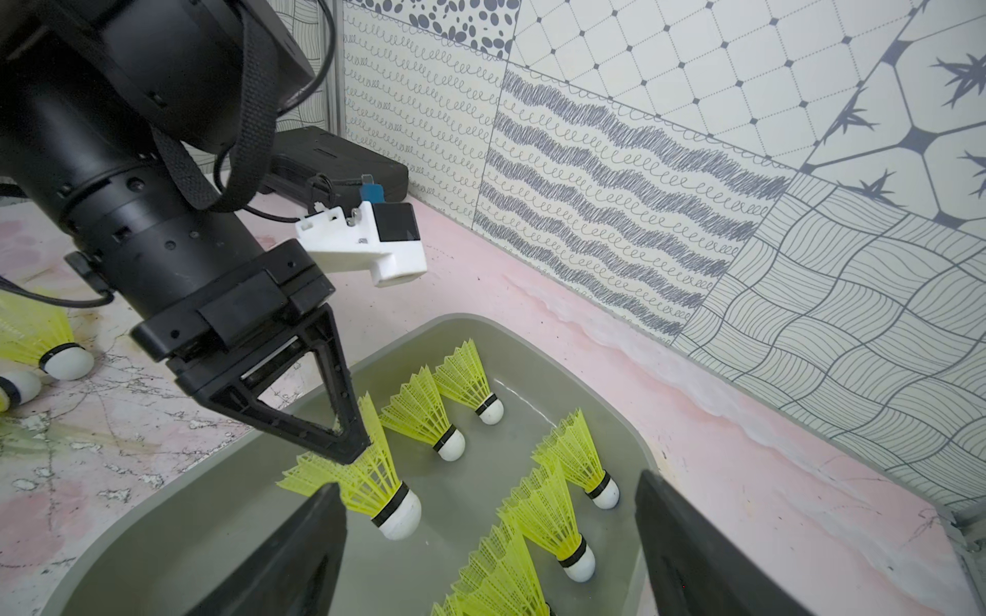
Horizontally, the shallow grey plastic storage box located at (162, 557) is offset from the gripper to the left.
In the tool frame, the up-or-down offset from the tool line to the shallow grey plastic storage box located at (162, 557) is 13.8 centimeters down.
